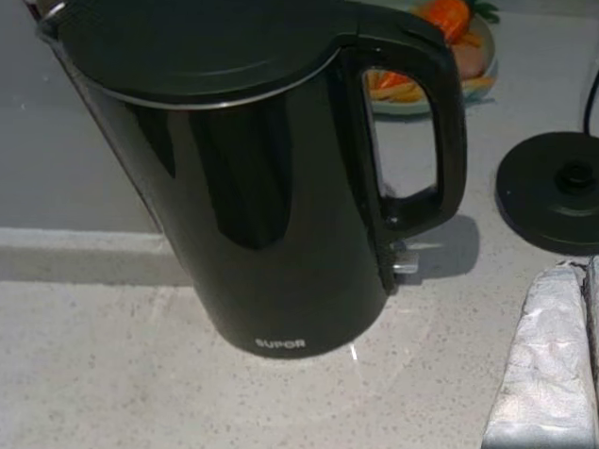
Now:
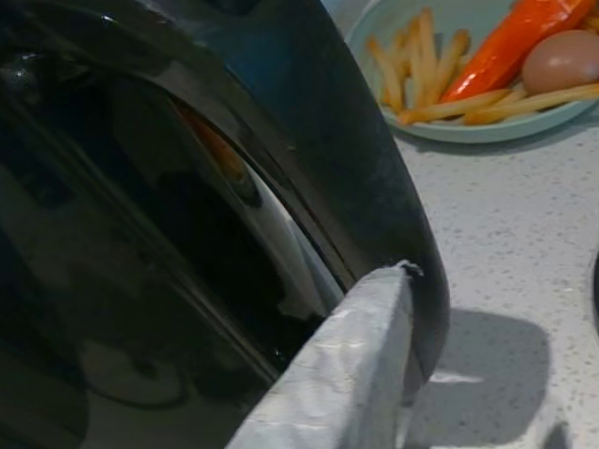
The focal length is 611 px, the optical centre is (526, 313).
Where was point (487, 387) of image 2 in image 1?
[446, 248]
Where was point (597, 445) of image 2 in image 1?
[512, 270]
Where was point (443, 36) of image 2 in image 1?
hidden
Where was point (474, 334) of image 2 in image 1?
hidden
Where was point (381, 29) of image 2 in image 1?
hidden
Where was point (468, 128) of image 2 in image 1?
[403, 104]
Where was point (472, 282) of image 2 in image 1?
hidden
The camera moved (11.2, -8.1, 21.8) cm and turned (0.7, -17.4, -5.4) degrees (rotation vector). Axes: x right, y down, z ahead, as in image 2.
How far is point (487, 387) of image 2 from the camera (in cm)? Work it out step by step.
Match in image 1: (446, 248)
Lens distortion: small
Corrected for the turn = (446, 248) rotated by (-0.7, 17.4, 5.4) degrees = (639, 257)
Disparity in x = 639 - 487 = 152 px
Pixels from centre = 639 - 526 = 113 px
Depth = (focal length * move right - pixels from centre * move ahead) / disparity = (611 * 11.2 - 113 * 21.8) / 152 = (6843.2 - 2463.4) / 152 = 4379.8 / 152 = 28.8 cm
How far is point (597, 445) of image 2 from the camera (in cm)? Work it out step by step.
Match in image 1: (512, 270)
Lens distortion: small
Corrected for the turn = (512, 270) rotated by (-0.7, 17.4, 5.4) degrees = (706, 284)
Disparity in y = 284 - 445 = -161 px
Pixels from centre = 284 - 313 = -29 px
Depth = (focal length * move down - pixels from centre * move ahead) / disparity = (611 * (-8.1) - (-29) * 21.8) / (-161) = (-4949.1 - (-632.2)) / (-161) = -4316.9 / (-161) = 26.8 cm
